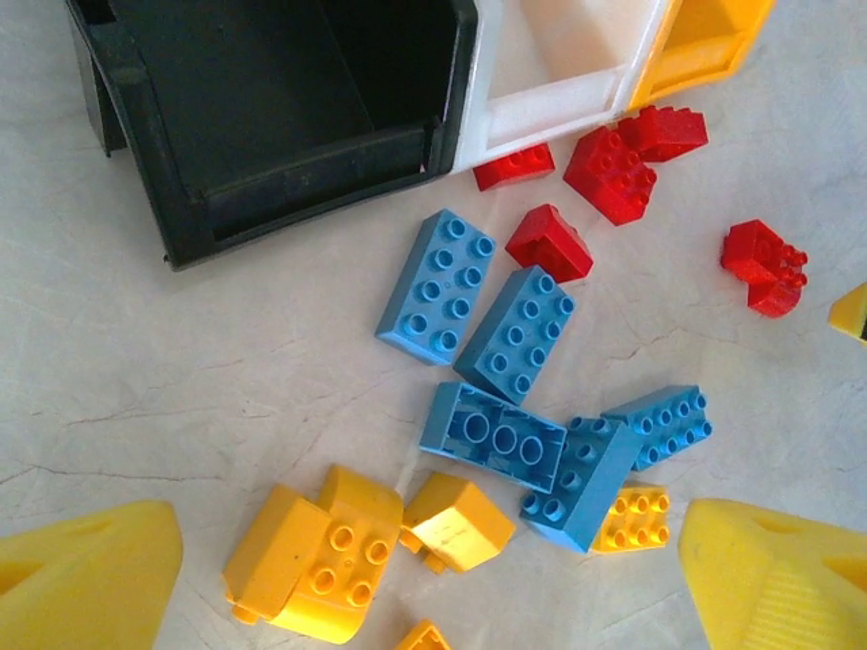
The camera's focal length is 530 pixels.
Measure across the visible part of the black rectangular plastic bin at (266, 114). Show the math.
Actual size ≈ 12.8 cm
Opposite edges: (98, 134), (458, 134)
Size in the image = 458 − 98 = 360 px
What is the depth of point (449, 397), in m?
0.231
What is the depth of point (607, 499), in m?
0.251
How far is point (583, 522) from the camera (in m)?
0.242
